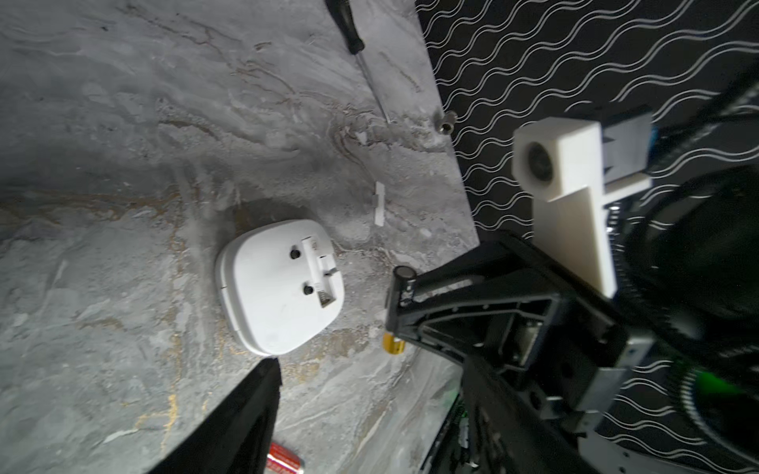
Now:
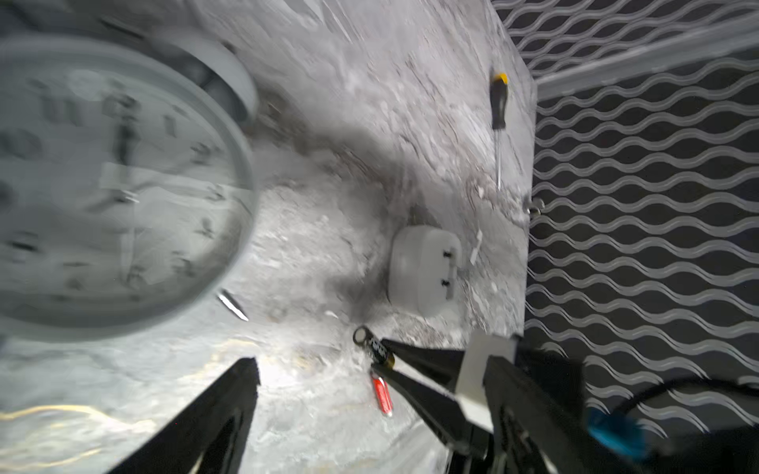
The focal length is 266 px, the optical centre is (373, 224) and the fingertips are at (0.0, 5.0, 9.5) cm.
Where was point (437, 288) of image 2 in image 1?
[302, 299]
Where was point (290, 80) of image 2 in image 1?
out of view
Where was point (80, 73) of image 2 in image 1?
out of view
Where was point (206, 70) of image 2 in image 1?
out of view
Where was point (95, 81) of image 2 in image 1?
out of view
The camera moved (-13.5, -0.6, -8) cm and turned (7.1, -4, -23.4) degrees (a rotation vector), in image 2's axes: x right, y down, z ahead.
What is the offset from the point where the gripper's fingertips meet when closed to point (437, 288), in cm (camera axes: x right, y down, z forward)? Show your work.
Same point in image 1: (302, 299)
Lens distortion: small
Corrected for the turn = (302, 299) rotated by (-7.1, 4, 23.4) degrees = (288, 301)
Shift in x = 288 - 437 = -149 px
Pixels from centre = 288 - 373 = -85 px
Depth = (focal length * move right - pixels from centre * move ahead) / shift = (266 * (-13.5) - (-85) * (-8)) / (-149) = (-3591 - 680) / (-149) = -4271 / (-149) = 28.7 cm
Right of the camera: about 6.9 cm
Down from the camera: about 6.5 cm
Offset = (right, down, depth) - fingertips = (6.9, 6.5, 28.7) - (0.0, 5.0, 9.5) = (6.9, 1.5, 19.2) cm
If I closed now, would that point be between the fingertips? no
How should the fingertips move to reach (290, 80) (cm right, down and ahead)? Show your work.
Same point in image 1: out of view, so can't triangulate
Estimated depth: about 20.0 cm
Right of the camera: about -6.2 cm
Down from the camera: about -10.1 cm
Offset = (right, down, depth) - fingertips = (-6.2, -10.1, 20.0) - (0.0, 5.0, 9.5) = (-6.2, -15.1, 10.5) cm
If I closed now, would that point be between the fingertips? no
